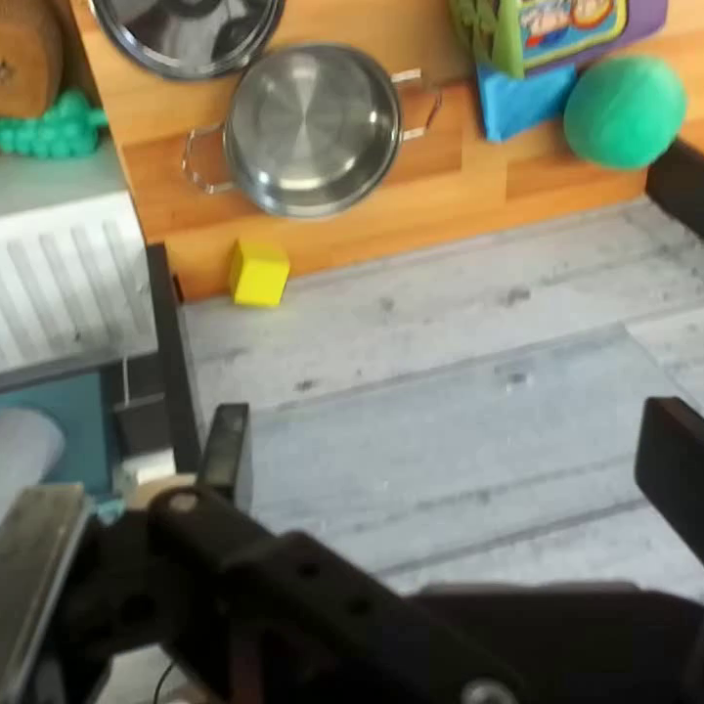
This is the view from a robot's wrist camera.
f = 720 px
Input: With a barrier placed midway between the yellow block located at (259, 257) and the green plush toy located at (55, 135), which side of it in the image, right or left, would the arm reach to grab the yellow block located at (259, 257)?
Output: right
Input: Is the left half of the image free of the lid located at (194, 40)?
Output: no
Input: If the photo is rotated 180 degrees, on which side of the green rounded toy located at (629, 99) does the yellow block located at (259, 257) appear, right or left?
Output: right
Input: In a copy of this image mirrored left-to-right, is the green plush toy located at (55, 135) to the left or right of the lid?
Output: right
Input: In a 1x2 grid whose cells are indexed by increasing x, which cell contains the green rounded toy located at (629, 99), column 0 or column 1?
Output: column 1
